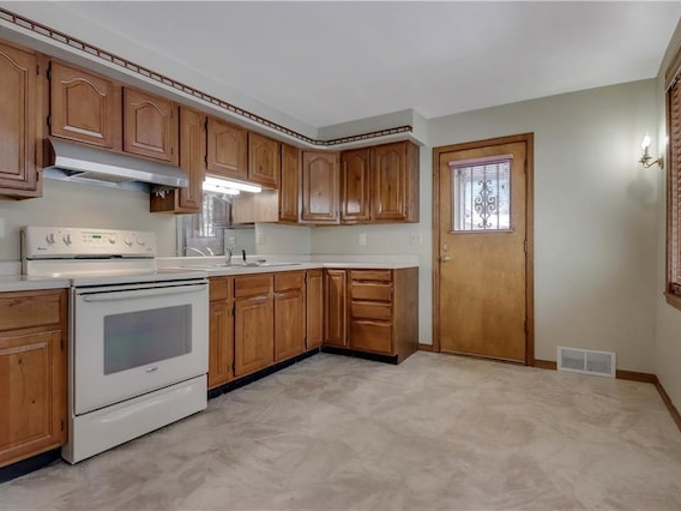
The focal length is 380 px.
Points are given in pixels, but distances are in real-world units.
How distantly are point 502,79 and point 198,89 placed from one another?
2.38 meters

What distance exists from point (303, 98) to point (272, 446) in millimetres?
2819

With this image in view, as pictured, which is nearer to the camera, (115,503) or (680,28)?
(115,503)

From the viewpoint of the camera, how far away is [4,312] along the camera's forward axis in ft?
5.66

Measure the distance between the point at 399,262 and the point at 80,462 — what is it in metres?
3.00

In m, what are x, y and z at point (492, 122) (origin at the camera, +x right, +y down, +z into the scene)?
(1.43, -1.25, 3.58)

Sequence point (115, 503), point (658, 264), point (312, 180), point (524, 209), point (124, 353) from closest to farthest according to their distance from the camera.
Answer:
point (115, 503), point (124, 353), point (658, 264), point (524, 209), point (312, 180)

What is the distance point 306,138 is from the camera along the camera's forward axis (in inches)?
154

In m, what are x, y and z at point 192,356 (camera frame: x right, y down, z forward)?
(-0.93, 0.64, 2.44)

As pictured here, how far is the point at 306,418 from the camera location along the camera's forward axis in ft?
7.79

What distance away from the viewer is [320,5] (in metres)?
2.13

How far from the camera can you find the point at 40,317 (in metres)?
1.83

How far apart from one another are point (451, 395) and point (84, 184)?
288 centimetres

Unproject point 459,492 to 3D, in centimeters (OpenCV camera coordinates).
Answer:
(51, 102, 163)

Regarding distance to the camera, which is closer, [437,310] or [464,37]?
[464,37]

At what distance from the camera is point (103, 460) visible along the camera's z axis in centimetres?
192

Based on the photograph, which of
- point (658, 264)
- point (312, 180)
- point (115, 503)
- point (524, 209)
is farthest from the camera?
point (312, 180)

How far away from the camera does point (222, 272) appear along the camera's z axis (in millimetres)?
2708

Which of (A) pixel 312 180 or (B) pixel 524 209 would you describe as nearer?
(B) pixel 524 209

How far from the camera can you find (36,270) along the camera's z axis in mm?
2249

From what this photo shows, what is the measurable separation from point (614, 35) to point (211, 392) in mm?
3545

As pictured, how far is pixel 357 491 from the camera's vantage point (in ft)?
5.42

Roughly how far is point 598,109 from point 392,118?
5.74 feet
